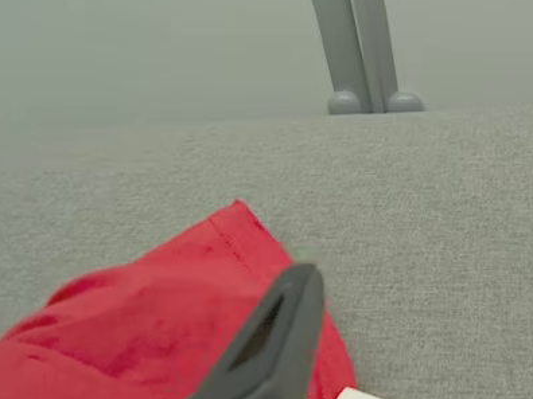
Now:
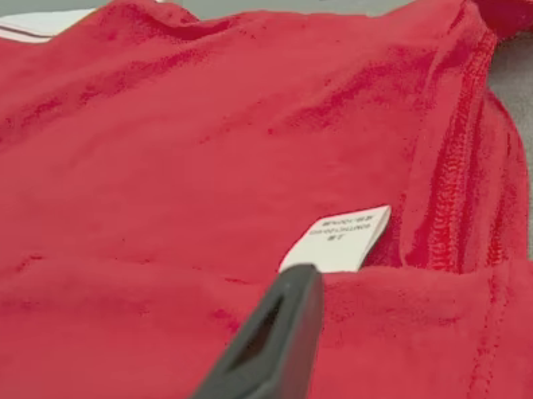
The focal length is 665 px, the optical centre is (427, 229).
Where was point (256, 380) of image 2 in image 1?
on the gripper
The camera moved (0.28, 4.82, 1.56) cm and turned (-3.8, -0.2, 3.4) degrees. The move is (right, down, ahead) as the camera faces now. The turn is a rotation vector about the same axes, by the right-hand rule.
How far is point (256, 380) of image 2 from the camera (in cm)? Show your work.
In image 1: it moves with the camera, so can't triangulate
Estimated depth ≈ 8.3 cm
